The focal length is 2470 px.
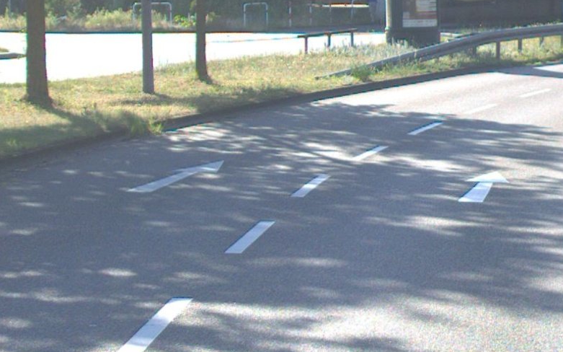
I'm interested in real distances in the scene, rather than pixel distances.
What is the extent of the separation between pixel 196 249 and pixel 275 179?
25.2ft

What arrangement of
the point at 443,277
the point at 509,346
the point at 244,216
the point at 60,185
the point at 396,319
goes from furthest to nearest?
1. the point at 60,185
2. the point at 244,216
3. the point at 443,277
4. the point at 396,319
5. the point at 509,346

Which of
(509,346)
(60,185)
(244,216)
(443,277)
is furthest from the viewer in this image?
(60,185)

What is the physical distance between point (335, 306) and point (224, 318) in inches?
33.8

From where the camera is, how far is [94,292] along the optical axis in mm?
14842

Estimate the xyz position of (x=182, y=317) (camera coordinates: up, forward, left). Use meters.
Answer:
(-0.77, 13.62, 0.54)

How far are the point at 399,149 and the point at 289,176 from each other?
221 inches

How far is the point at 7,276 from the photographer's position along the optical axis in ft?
51.3

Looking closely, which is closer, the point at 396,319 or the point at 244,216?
the point at 396,319

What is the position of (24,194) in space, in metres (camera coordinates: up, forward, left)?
(-0.16, 22.92, 2.37)

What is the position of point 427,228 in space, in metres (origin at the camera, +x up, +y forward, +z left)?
(-0.42, 20.07, -1.18)

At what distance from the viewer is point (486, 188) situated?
24.8 metres

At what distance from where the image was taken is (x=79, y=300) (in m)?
14.4

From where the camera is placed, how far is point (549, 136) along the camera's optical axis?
115ft

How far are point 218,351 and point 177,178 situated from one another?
13.0 m

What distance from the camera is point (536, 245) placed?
18706 mm

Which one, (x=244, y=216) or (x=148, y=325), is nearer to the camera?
(x=148, y=325)

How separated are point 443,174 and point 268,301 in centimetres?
1263

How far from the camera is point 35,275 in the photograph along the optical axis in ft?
51.9

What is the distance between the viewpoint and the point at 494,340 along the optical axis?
12782mm

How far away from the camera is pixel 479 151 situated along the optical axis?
31622mm

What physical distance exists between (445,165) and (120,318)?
15.2m
